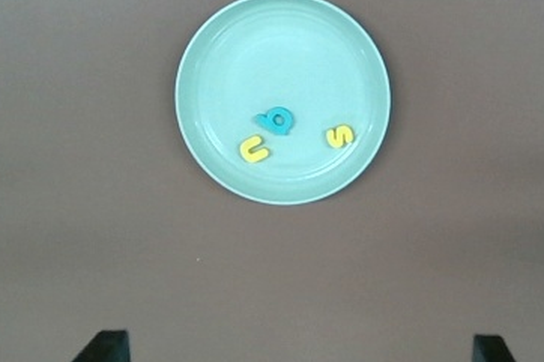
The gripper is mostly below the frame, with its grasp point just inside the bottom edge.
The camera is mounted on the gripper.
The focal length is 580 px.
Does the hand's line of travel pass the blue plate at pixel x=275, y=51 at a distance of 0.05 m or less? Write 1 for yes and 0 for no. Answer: 0
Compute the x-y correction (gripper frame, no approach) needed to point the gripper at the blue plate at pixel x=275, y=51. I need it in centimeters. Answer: left: 5.0; up: 9.4
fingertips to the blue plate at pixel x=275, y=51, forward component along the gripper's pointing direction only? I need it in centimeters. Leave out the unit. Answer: 39.8
